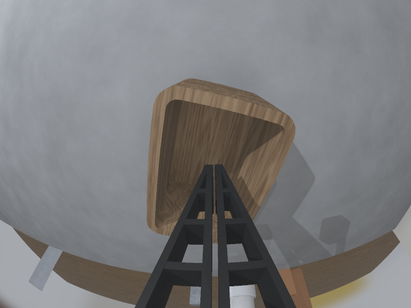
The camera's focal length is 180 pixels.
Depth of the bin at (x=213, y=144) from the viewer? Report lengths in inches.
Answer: Depth: 6.3 inches.
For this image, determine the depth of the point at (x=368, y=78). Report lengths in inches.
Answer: 4.8 inches.
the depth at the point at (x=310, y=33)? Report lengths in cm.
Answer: 11.1 centimeters from the camera.
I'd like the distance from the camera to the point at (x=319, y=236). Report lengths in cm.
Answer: The point at (x=319, y=236) sits about 23.9 centimeters away.
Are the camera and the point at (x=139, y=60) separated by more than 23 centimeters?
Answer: no
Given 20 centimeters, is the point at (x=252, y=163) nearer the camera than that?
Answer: yes
